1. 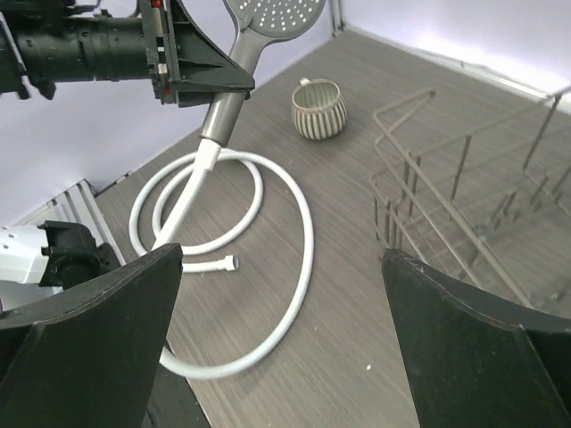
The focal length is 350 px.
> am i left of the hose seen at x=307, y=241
Yes
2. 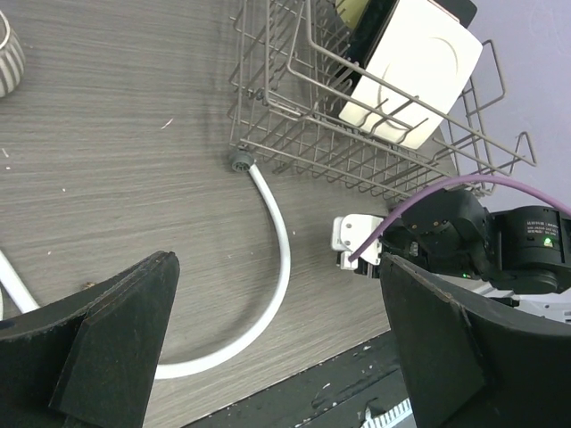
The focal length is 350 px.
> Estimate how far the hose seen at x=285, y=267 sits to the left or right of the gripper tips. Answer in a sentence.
The side-to-side move that centers the gripper on the hose seen at x=285, y=267 is 0.003 metres right.
